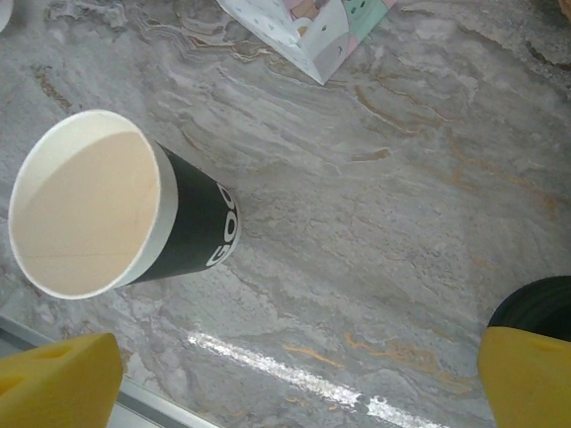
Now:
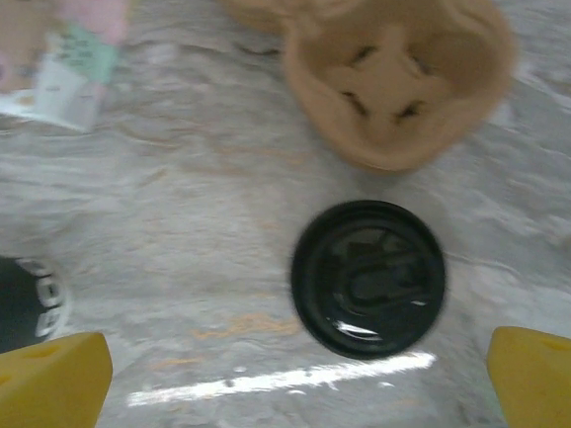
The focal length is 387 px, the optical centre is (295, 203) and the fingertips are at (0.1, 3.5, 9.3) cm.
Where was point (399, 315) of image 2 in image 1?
out of view
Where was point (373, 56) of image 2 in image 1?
out of view
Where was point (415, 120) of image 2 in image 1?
out of view
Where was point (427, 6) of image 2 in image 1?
out of view
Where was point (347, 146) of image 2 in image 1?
out of view
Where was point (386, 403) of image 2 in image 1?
out of view
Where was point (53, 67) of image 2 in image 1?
[336, 6]
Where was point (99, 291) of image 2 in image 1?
[267, 246]
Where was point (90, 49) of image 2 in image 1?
[366, 0]
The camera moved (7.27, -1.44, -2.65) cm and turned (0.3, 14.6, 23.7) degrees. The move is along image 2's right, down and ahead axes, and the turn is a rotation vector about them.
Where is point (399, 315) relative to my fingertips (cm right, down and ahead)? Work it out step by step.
In image 1: out of view, so can't triangulate
Depth by eye ≈ 21.0 cm
Right of the camera = (x - centre x) · depth / focal length = (399 - 295) · 21.0 / 387 = 5.6 cm
Down from the camera = (y - centre y) · depth / focal length = (315 - 203) · 21.0 / 387 = 6.1 cm
Offset = (right, down, depth) - fingertips = (5.6, 6.1, 21.0) - (0.1, 3.5, 9.3) = (5.5, 2.6, 11.7) cm
If I closed now, would that point be between the fingertips? no
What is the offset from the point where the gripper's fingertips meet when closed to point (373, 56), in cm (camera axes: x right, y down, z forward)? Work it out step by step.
In image 1: out of view, so can't triangulate
Depth by eye ≈ 23.9 cm
Right of the camera = (x - centre x) · depth / focal length = (373 - 295) · 23.9 / 387 = 4.8 cm
Down from the camera = (y - centre y) · depth / focal length = (56 - 203) · 23.9 / 387 = -9.1 cm
Offset = (right, down, depth) - fingertips = (4.8, -9.1, 23.9) - (0.1, 3.5, 9.3) = (4.7, -12.6, 14.6) cm
If I closed now, would that point be between the fingertips? no
